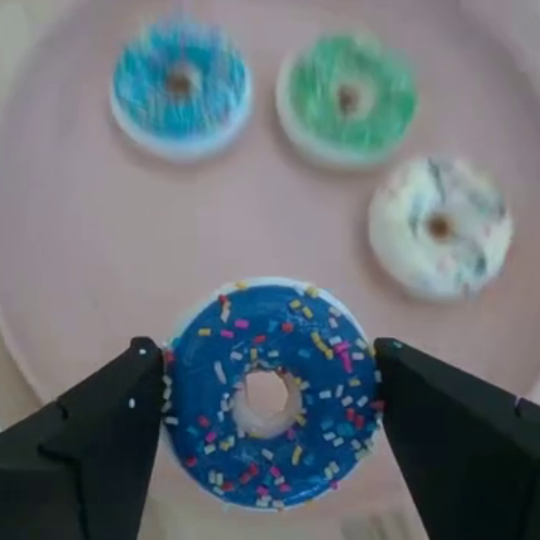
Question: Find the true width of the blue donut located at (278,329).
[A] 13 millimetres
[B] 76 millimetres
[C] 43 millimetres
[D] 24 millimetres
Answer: [C]

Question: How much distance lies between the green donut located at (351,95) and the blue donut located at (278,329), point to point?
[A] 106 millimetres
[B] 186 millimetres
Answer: [A]

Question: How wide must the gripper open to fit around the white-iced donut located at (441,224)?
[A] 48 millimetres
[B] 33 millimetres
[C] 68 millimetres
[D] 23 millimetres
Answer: [A]

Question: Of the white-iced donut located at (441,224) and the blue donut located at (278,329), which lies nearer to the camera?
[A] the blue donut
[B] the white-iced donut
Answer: [A]

